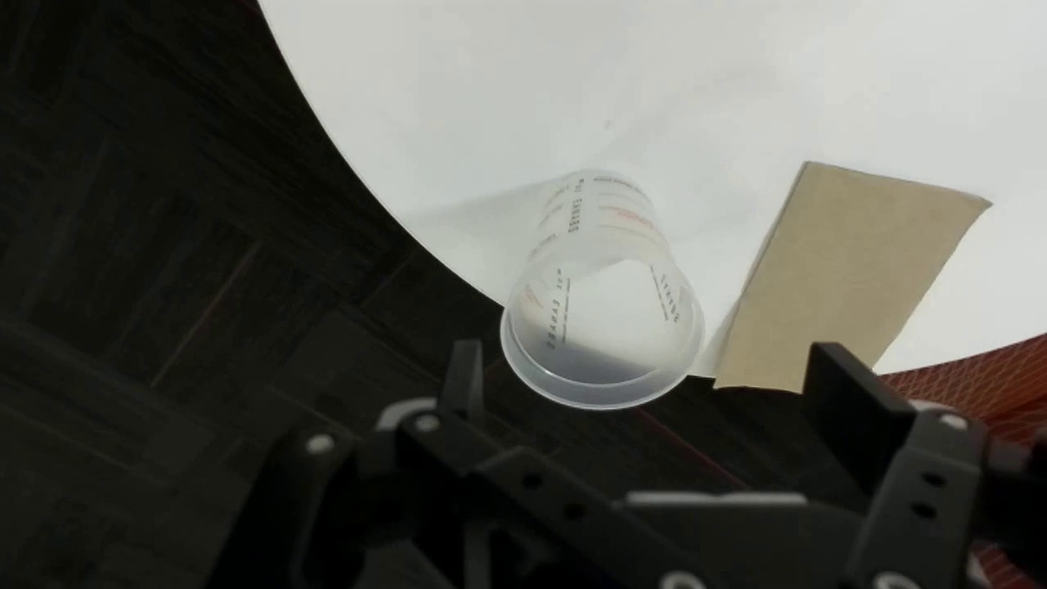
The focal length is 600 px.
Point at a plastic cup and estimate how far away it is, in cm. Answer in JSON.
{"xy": [601, 317], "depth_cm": 33.9}
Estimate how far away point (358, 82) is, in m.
0.324
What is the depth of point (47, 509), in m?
2.038
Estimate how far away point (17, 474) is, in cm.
192.2
